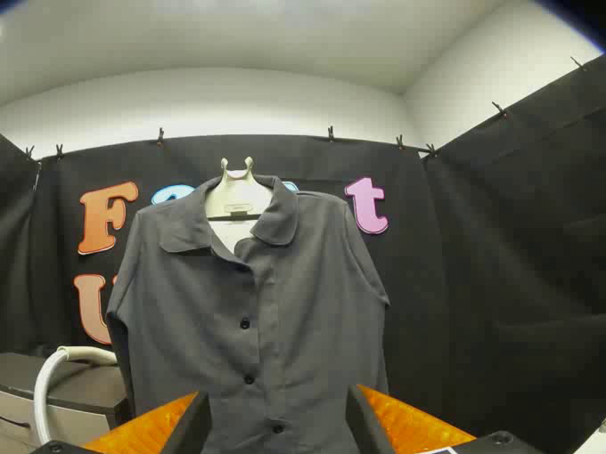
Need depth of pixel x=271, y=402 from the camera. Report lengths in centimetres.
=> 37.2 cm
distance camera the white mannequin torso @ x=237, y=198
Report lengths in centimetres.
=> 55.7 cm
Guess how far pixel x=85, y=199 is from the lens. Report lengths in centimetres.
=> 110.9 cm
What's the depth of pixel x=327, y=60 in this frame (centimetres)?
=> 197.5 cm
